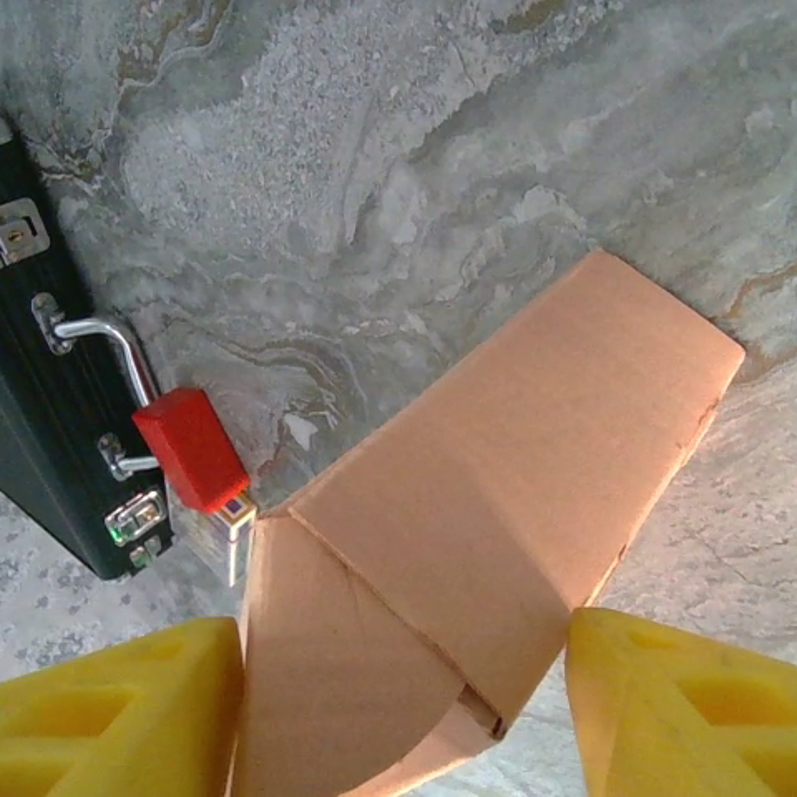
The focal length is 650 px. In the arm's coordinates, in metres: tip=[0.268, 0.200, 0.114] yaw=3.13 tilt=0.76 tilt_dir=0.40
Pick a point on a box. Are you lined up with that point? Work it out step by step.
Box: at (497, 482)
Going straight down, the gripper lands at: (406, 644)
Gap right in the picture ≈ -0.003 m
Gap up in the picture ≈ 0.010 m
Picture right, in the arm's axes = (cos(yaw), sin(yaw)) = (cos(3.13), sin(3.13)) = (-1.000, 0.012)
Picture up, in the arm's axes = (-sin(yaw), cos(yaw)) = (-0.012, -1.000)
Move = gap right · picture right + gap up · picture up = -0.003 · (-1.000, 0.012) + 0.010 · (-0.012, -1.000) = (0.003, -0.010) m
Target = tip + move = (0.268, 0.200) + (0.003, -0.010) = (0.271, 0.190) m
Distance to move = √(0.003² + (-0.010)²) = 0.010 m
Lined up (within 0.02 m)? 0.010 < 0.02, so yes
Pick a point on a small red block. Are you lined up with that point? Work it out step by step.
Small red block: at (190, 449)
Going straight down, the gripper lands at: (406, 644)
Gap right in the picture ≈ -0.202 m
Gap up in the picture ≈ -0.145 m, ignoring height (the point only appears above the landing spot because of the viewpoint)
Picture right, in the arm's axes = (cos(yaw), sin(yaw)) = (cos(3.13), sin(3.13)) = (-1.000, 0.012)
Picture up, in the arm's axes = (-sin(yaw), cos(yaw)) = (-0.012, -1.000)
Move = gap right · picture right + gap up · picture up = -0.202 · (-1.000, 0.012) + (-0.145) · (-0.012, -1.000) = (0.204, 0.143) m
Target = tip + move = (0.268, 0.200) + (0.204, 0.143) = (0.472, 0.343) m
Distance to move = √(0.204² + 0.143²) = 0.249 m
Lined up (within 0.02 m)? 0.249 ≥ 0.02, so no
